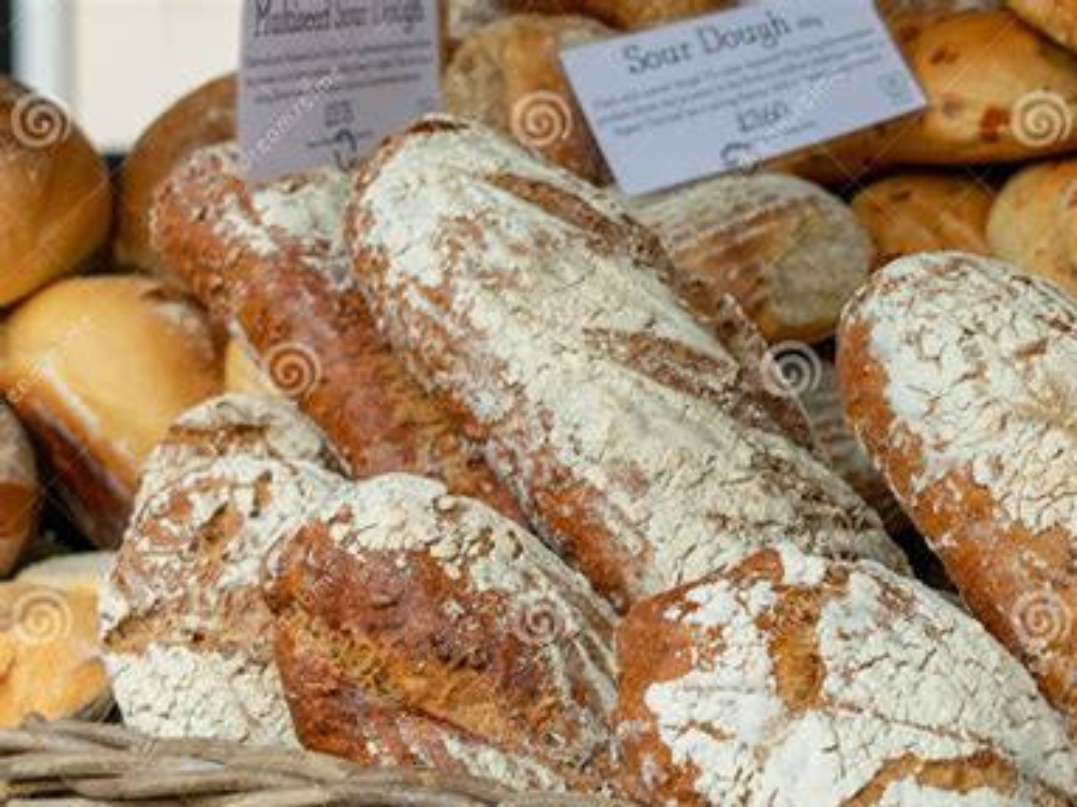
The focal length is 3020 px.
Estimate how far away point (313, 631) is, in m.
1.101
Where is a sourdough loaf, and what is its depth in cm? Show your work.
Pixel: (586, 366)
Edge pixels: (378, 158), (895, 558)
Size in the image = √((895 - 378)² + (558 - 158)²) = 654 px
Real size ≈ 26.0 cm
Distance = focal length × real size / size in the image = 3020 × 26.0 / 654 = 120.1 cm
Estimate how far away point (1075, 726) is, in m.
1.085
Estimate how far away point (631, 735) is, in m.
1.038
